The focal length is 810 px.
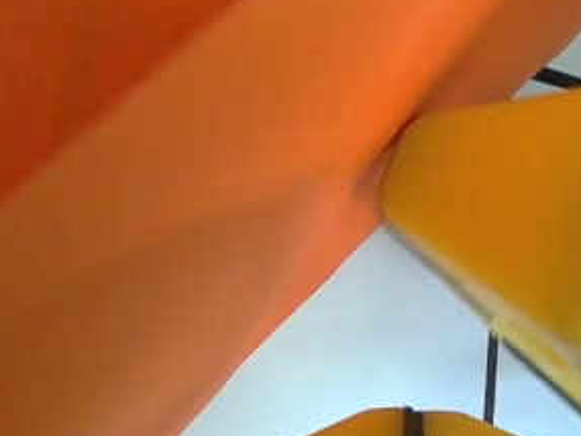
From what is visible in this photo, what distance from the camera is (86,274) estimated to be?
97 millimetres

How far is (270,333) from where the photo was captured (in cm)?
13.6

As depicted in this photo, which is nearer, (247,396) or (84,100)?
(84,100)

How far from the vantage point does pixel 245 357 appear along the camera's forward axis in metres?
0.132

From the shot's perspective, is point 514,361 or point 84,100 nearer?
point 84,100

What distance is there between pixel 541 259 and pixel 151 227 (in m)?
0.047

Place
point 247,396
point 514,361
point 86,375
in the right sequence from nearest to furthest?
1. point 86,375
2. point 247,396
3. point 514,361

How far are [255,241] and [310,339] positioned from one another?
34 millimetres

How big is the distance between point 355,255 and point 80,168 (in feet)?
0.205

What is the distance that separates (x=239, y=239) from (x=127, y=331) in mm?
20

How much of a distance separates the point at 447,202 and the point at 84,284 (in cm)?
4.5

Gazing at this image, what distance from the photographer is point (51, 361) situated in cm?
9.6

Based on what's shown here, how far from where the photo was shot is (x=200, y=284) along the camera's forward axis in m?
0.109

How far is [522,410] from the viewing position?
0.187 m

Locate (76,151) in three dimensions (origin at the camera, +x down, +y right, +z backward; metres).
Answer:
(-0.008, -0.026, -0.103)

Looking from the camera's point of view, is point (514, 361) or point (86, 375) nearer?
point (86, 375)

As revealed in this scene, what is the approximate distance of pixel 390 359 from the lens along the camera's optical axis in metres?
0.156

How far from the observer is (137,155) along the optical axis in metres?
0.101

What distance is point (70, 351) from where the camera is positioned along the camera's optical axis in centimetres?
9.8

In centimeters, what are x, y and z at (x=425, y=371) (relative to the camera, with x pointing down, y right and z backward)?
(3.1, 2.7, -16.2)

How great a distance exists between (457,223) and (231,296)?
3.4 cm

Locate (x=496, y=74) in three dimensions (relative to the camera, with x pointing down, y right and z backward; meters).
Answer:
(-0.026, 0.037, -0.142)

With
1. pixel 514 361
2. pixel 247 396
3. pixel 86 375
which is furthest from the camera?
pixel 514 361
